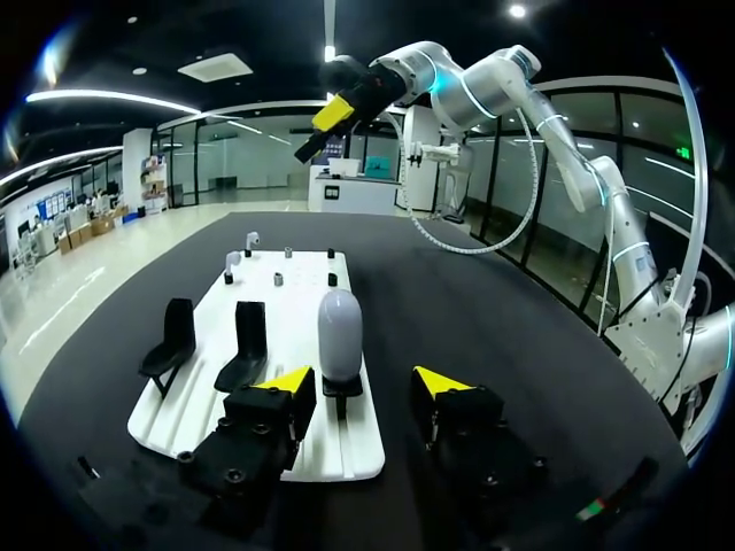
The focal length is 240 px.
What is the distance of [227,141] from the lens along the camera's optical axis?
3878 millimetres

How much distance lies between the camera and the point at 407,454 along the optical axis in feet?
0.35

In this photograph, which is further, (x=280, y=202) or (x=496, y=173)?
(x=280, y=202)

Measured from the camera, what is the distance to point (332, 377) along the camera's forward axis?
0.12 metres

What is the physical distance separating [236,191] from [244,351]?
210.88 inches

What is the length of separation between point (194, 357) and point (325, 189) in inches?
91.42

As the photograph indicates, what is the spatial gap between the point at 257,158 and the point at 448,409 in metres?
5.33

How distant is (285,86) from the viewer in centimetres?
330.8

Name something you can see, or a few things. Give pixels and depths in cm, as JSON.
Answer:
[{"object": "grey case", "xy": [340, 331], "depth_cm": 11.1}]

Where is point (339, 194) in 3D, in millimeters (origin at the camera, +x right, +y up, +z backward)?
(-319, 844, -2282)

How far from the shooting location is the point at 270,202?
13.464ft

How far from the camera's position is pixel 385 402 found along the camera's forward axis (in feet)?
0.46

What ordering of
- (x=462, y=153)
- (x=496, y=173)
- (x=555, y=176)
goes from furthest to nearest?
(x=496, y=173) > (x=462, y=153) > (x=555, y=176)

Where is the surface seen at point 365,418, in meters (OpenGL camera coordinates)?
(-0.003, -0.079, -0.122)

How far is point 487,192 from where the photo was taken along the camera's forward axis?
3184mm

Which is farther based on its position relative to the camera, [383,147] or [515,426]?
[383,147]

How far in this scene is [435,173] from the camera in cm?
399.3

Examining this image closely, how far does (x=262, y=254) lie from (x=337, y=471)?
30.2 centimetres
